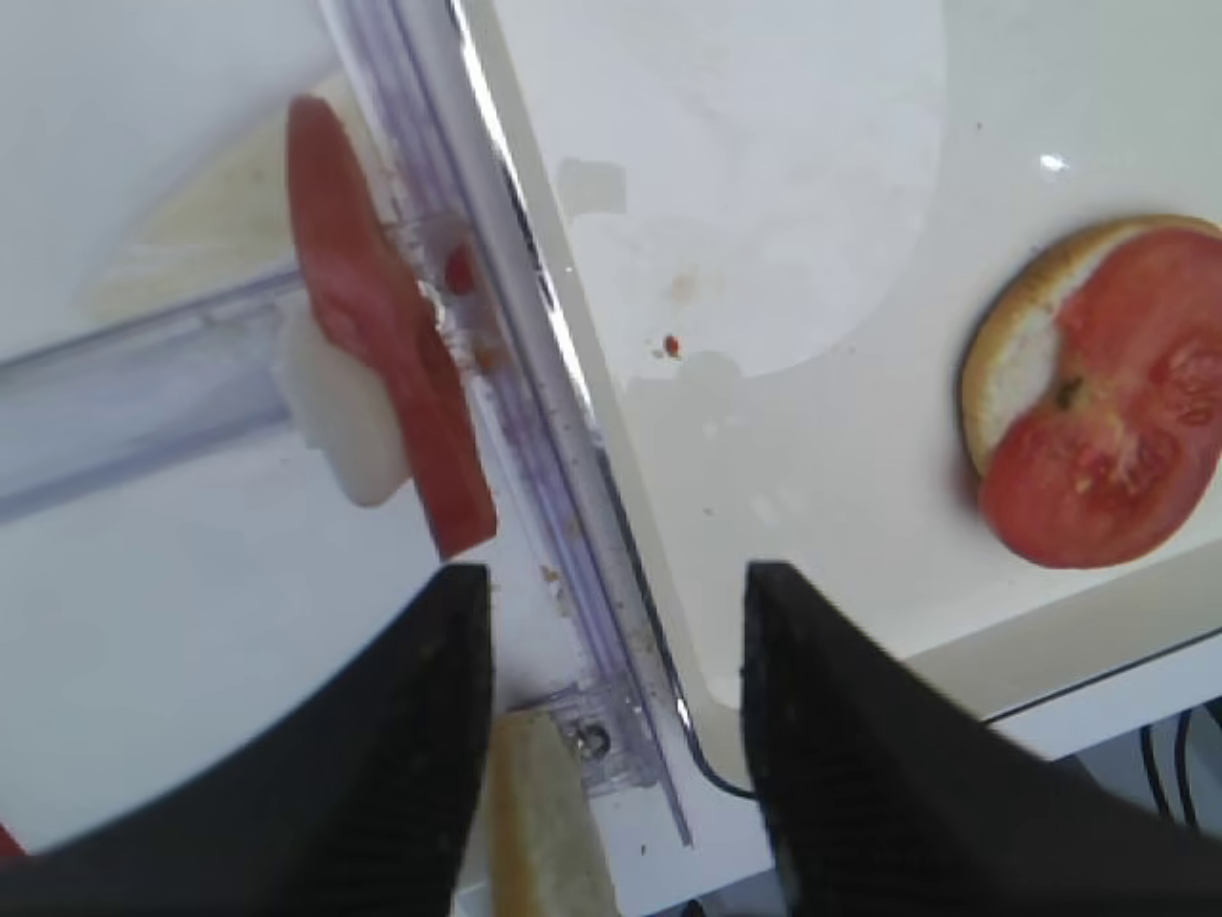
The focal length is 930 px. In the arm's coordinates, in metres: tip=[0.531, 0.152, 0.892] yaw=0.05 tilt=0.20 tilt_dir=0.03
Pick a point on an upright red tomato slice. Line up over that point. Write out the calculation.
Upright red tomato slice: at (438, 425)
Where the gripper would land: (520, 358)
Gap right in the picture ≈ -0.021 m
Gap up in the picture ≈ 0.008 m, after correcting for the viewing angle (in raw pixels, the point is below the landing spot)
Picture right, in the arm's axes = (cos(yaw), sin(yaw)) = (cos(0.05), sin(0.05)) = (0.999, 0.050)
Picture up, in the arm's axes = (-sin(yaw), cos(yaw)) = (-0.050, 0.999)
Move = gap right · picture right + gap up · picture up = -0.021 · (0.999, 0.050) + 0.008 · (-0.050, 0.999) = (-0.021, 0.007) m
Goal = tip + move = (0.531, 0.152) + (-0.021, 0.007) = (0.510, 0.159) m
Distance to move = √((-0.021)² + 0.007²) = 0.022 m
Lined up already (within 0.02 m)? 0.022 ≥ 0.02, so no
